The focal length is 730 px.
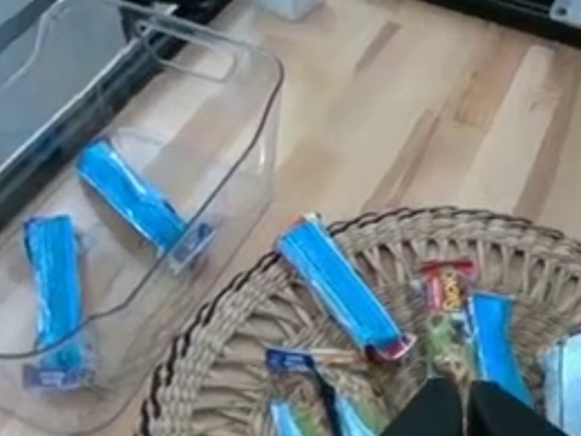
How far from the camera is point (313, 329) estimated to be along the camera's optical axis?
18.05 inches

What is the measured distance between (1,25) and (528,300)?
2.064 meters

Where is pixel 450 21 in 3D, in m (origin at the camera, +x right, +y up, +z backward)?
(0.151, 0.184, -0.682)

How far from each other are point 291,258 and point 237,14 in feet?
0.975

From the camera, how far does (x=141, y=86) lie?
61.9 cm

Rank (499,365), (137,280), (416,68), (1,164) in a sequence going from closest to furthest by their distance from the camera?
(499,365) → (137,280) → (1,164) → (416,68)

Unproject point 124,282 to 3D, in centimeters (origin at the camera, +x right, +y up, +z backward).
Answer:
(-10.6, -4.3, -49.1)

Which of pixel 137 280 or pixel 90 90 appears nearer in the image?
pixel 137 280

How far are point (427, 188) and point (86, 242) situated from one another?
0.801 ft

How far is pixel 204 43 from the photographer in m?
0.643

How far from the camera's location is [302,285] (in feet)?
1.575

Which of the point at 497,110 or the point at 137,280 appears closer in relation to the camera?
the point at 137,280

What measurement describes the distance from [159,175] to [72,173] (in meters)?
0.061

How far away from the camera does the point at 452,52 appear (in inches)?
25.63

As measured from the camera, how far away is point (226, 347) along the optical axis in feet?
1.483

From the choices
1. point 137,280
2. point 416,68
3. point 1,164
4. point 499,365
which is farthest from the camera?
point 416,68

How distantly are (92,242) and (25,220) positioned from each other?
5.1 centimetres

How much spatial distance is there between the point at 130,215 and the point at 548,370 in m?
0.287

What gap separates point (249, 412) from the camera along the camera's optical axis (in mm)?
422

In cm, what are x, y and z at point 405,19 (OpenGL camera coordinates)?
(10.9, 18.4, -68.4)

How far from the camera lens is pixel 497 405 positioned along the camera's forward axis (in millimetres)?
90

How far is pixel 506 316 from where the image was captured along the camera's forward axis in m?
0.433

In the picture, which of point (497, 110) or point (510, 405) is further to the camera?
point (497, 110)
